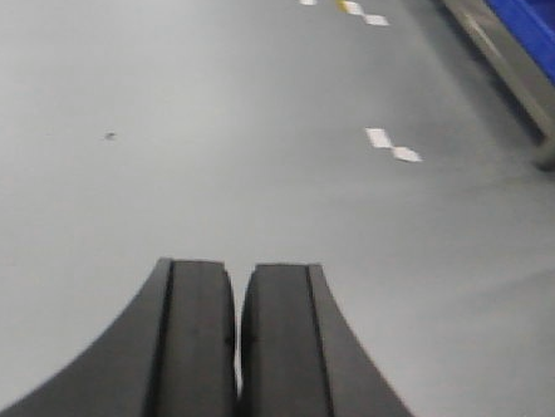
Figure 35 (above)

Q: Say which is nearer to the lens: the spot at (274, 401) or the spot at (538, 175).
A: spot at (274, 401)
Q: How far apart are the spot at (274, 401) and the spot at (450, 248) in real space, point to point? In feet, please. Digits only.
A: 4.8
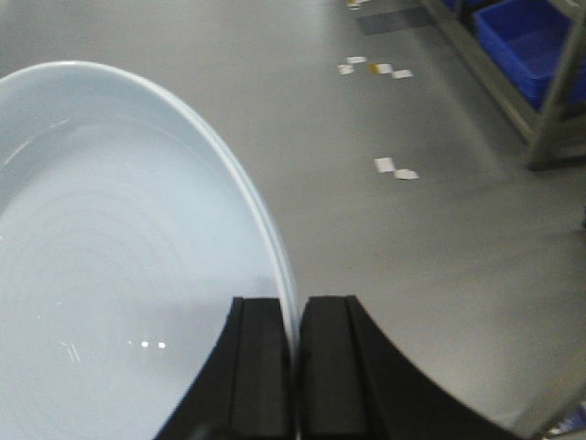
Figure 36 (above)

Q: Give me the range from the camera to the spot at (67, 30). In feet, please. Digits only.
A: 7.4
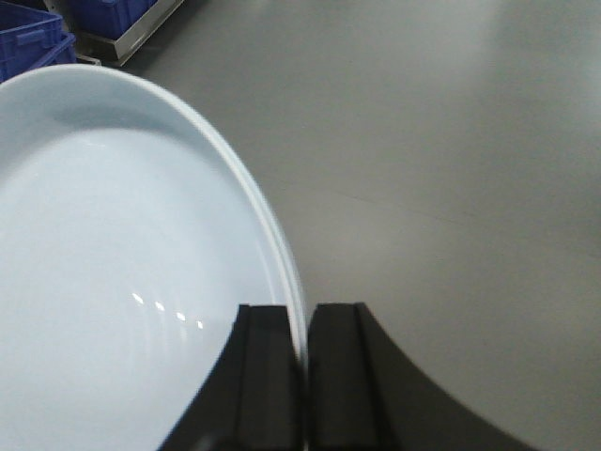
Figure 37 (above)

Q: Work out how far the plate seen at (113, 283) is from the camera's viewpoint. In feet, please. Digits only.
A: 0.5
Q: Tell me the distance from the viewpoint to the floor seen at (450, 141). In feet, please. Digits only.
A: 5.5
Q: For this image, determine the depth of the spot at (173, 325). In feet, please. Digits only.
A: 0.5
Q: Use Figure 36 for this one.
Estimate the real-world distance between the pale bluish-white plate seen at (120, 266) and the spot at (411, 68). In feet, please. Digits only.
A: 6.1
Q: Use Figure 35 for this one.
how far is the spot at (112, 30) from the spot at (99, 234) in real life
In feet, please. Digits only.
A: 2.2
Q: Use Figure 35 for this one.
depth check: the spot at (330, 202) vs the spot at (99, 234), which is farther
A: spot at (330, 202)
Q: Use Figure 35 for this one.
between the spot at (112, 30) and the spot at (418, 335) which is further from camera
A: spot at (112, 30)
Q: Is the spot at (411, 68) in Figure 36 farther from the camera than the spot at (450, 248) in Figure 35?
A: Yes
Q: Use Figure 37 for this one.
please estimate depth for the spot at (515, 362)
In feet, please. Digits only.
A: 3.6
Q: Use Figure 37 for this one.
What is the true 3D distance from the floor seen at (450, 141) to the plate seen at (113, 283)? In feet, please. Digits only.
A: 5.4
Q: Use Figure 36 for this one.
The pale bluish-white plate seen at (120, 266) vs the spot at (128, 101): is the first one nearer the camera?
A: No
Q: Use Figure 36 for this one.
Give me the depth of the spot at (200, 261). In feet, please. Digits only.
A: 0.6
